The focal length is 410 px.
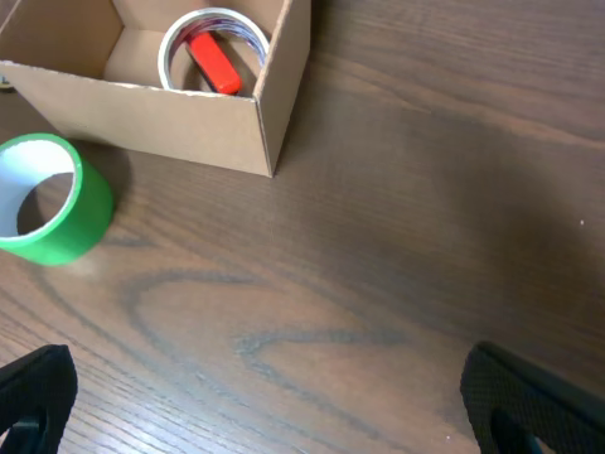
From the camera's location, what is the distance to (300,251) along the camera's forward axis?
302 millimetres

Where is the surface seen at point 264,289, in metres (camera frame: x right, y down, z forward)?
(-0.028, 0.045, 0.293)

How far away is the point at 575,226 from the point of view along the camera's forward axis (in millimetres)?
307

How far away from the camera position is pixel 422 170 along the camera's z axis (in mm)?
324

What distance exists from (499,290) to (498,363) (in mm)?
228

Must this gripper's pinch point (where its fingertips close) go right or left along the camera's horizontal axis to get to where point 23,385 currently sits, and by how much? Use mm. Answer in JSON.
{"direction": "left", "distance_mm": 45}

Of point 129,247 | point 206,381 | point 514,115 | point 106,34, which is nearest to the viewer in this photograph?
point 206,381

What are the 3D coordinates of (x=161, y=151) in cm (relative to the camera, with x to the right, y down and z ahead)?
(-11.5, -6.1, 32.6)

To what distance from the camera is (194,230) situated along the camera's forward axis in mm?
309

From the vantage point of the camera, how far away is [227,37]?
0.366m

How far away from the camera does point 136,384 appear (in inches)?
10.65

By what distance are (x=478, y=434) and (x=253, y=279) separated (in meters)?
0.218

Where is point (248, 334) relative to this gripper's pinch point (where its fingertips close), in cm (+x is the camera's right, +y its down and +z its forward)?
(-2.9, 4.0, 18.7)

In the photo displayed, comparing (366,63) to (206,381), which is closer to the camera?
(206,381)

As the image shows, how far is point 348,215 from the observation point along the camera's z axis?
1.023 ft

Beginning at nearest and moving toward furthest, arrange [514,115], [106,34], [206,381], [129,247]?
[206,381]
[129,247]
[514,115]
[106,34]

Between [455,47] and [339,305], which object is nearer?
[339,305]

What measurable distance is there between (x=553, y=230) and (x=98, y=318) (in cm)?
33.4

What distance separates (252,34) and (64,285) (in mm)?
246

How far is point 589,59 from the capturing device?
35.7 centimetres

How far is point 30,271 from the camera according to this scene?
29.9cm

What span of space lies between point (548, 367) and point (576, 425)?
0.804 feet

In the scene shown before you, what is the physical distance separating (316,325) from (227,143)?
141mm

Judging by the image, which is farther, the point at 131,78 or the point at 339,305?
the point at 131,78

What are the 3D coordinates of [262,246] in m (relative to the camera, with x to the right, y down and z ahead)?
(-0.030, 0.015, 0.304)

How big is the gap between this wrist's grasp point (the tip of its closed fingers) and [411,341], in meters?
0.206

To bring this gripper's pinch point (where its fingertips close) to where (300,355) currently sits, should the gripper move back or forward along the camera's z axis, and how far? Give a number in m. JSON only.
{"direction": "forward", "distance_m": 0.183}
